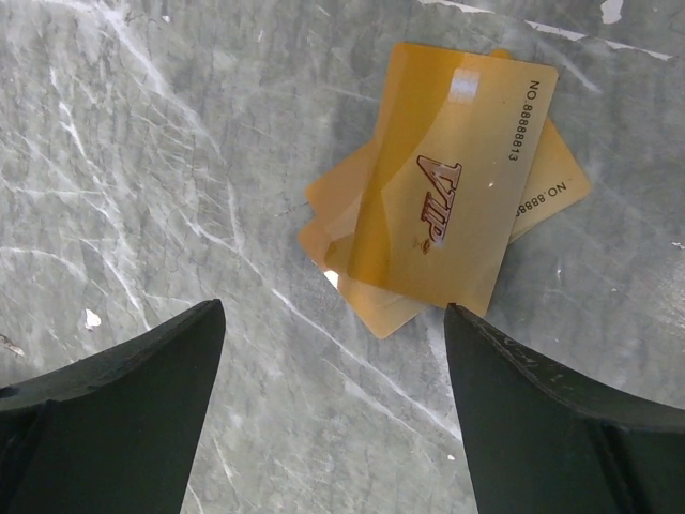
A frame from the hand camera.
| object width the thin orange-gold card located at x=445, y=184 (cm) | 5.1 |
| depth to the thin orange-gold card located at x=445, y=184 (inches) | 6.3 |
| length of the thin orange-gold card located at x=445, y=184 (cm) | 8.6 |
